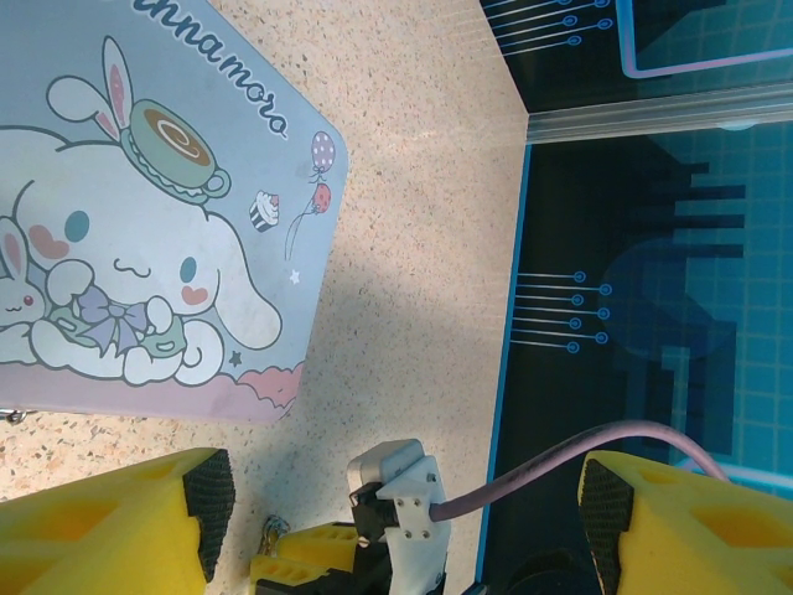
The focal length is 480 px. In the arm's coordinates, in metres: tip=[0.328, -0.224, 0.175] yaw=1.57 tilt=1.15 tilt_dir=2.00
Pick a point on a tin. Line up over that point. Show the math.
Tin: pixel (149, 236)
Where the gripper would land: (120, 407)
Error right in the image ≈ 0.011 m
Error up in the image ≈ 0.048 m
Image right, in the arm's axes = (cos(yaw), sin(yaw)) = (cos(1.57), sin(1.57)) = (0.001, 1.000)
Image up, in the arm's axes = (-sin(yaw), cos(yaw)) = (-1.000, 0.001)
Move = error right × image right + error up × image up = 0.011 × (0.001, 1.000) + 0.048 × (-1.000, 0.001) = (-0.048, 0.011) m
Target = tip + move = (0.328, -0.224) + (-0.048, 0.011) = (0.280, -0.213) m
Length of the move = √((-0.048)² + 0.011²) = 0.049 m
Lined up already (within 0.02 m)? 0.049 ≥ 0.02, so no
